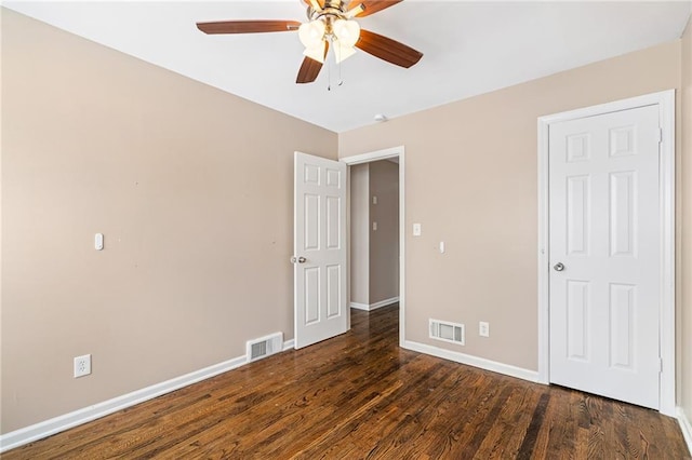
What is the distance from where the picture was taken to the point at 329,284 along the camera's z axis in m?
3.66

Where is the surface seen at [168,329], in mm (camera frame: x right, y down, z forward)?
(-1372, 771, 2473)

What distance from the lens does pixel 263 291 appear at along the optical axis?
3145 mm

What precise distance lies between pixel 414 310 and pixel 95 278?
269 cm

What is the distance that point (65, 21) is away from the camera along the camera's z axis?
1932 millimetres

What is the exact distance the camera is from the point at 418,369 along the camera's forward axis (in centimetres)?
283

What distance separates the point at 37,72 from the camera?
1.92m

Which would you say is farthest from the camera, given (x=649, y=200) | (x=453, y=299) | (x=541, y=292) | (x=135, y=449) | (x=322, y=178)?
(x=322, y=178)

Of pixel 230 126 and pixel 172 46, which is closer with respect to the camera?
pixel 172 46

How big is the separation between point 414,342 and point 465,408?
1.09 meters

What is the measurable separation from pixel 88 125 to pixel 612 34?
3.42 meters

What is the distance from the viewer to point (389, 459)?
1.71 metres

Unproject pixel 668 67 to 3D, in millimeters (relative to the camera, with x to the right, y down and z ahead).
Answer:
(2134, -1076, 2119)

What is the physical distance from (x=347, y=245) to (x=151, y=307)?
218 centimetres

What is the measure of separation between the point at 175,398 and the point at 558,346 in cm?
294

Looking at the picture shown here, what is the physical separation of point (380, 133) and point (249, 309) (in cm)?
232

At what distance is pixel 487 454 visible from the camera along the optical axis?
1759 mm

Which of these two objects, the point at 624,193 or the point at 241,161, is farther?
the point at 241,161

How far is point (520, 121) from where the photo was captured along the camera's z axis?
105 inches

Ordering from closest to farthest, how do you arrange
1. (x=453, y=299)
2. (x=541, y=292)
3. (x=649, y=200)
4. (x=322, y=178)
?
(x=649, y=200) < (x=541, y=292) < (x=453, y=299) < (x=322, y=178)

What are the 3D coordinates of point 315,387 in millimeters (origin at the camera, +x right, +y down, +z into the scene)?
(-242, 1236, 2518)

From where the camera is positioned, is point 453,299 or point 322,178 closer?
point 453,299

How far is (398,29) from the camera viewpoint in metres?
1.96
